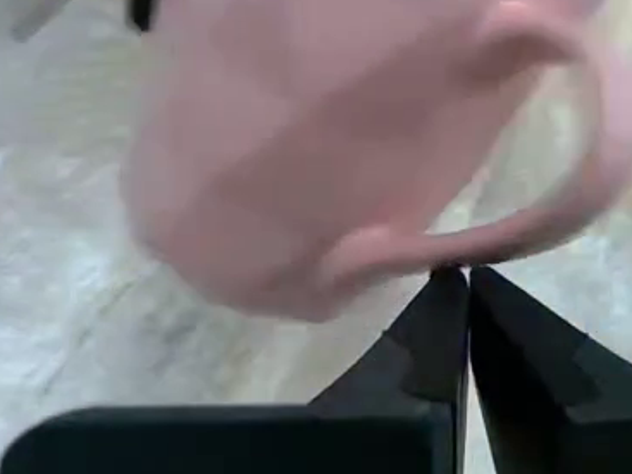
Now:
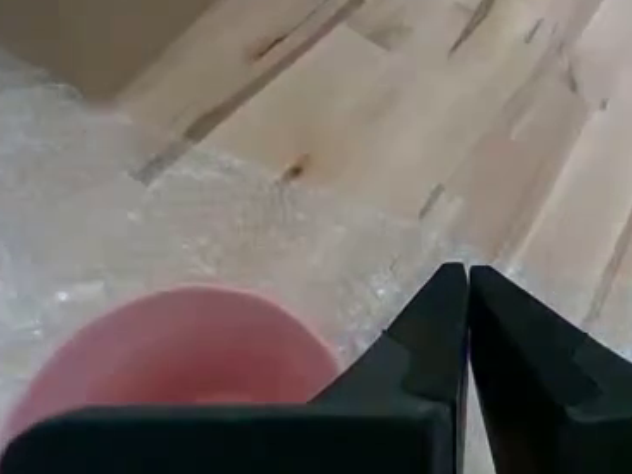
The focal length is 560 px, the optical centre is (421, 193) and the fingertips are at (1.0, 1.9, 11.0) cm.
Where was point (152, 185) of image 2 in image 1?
[34, 43]
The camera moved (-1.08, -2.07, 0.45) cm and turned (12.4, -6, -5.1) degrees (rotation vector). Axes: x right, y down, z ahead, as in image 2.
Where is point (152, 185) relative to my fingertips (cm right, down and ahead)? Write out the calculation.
Same point in image 1: (34, 43)
Lens distortion: small
Corrected for the turn = (34, 43) rotated by (-12.4, 6, 5.1) degrees = (135, 145)
Parallax in y = 145 − 185 = -40 px
Pixels from centre = 145 − 193 = -48 px
Depth = (focal length × move down − pixels from centre × move ahead) / parallax = (560 × (-2.07) − (-48) × 0.45) / (-40) = (-1159.2 − (-21.6)) / (-40) = -1137.6 / (-40) = 28.4 cm
Right of the camera = (x − centre x) × depth / focal length = (152 − 421) × 28.4 / 560 = -13.6 cm
Down from the camera = (y − centre y) × depth / focal length = (185 − 193) × 28.4 / 560 = -0.4 cm
Offset = (right, down, depth) − fingertips = (-13.6, -0.4, 28.4) − (1.0, 1.9, 11.0) = (-14.6, -2.3, 17.4) cm
Between the fingers? no
